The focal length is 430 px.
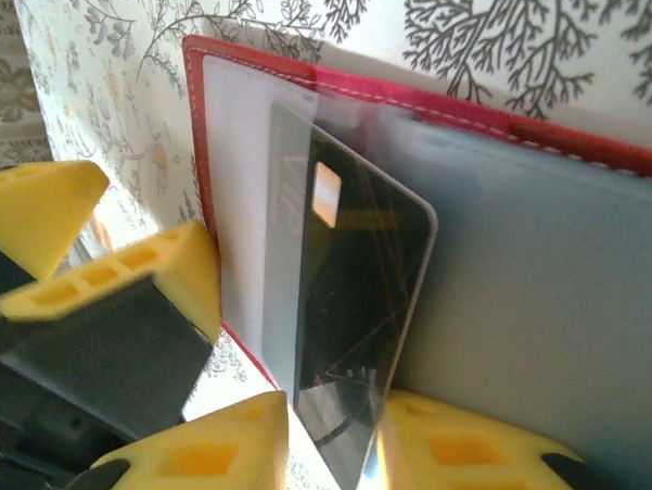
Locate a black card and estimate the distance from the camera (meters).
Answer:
(358, 302), 0.089 meters

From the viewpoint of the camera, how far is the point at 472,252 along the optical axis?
66mm

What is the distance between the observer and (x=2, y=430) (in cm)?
10.8

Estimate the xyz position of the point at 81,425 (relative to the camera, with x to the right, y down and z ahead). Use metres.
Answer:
(-0.066, 0.049, 0.113)

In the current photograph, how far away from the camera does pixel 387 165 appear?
0.074 meters

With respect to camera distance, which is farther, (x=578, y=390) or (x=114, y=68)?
(x=114, y=68)

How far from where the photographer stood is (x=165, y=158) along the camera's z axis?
18.2 centimetres

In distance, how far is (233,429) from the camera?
2.84 inches

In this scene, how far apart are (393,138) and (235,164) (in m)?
0.063

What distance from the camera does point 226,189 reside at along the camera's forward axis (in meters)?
0.132

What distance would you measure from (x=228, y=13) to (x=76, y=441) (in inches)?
4.85

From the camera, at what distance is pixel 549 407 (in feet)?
0.214

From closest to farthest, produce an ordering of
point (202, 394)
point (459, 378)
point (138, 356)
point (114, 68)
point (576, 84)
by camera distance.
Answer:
point (576, 84) → point (459, 378) → point (138, 356) → point (114, 68) → point (202, 394)

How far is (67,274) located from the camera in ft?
0.384

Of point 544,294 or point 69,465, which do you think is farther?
point 69,465

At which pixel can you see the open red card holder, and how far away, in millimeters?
(412,101), 72 millimeters

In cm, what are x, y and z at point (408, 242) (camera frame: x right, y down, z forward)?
(1.4, 0.0, 7.4)

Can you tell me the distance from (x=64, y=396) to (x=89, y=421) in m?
0.014

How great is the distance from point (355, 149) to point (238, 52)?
52 millimetres
